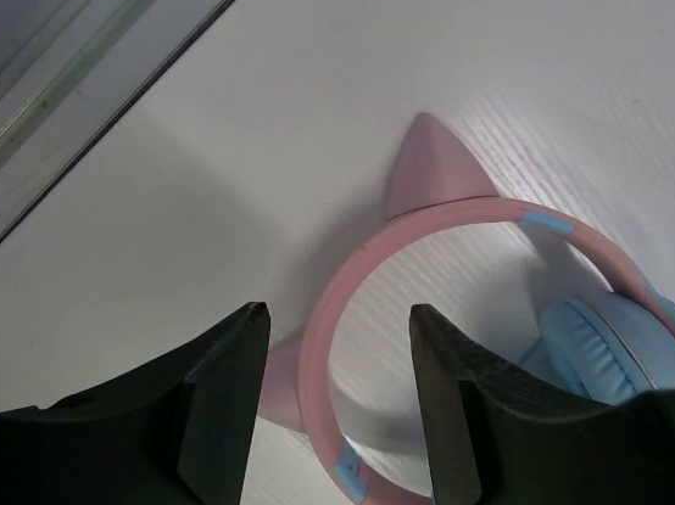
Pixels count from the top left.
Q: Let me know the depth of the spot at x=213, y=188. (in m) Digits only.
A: 0.222
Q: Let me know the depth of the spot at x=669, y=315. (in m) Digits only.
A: 0.193
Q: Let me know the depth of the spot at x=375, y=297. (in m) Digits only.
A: 0.239
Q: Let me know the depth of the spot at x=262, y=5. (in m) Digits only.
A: 0.206
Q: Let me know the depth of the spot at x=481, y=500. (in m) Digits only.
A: 0.069
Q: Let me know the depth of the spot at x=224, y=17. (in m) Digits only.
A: 0.206
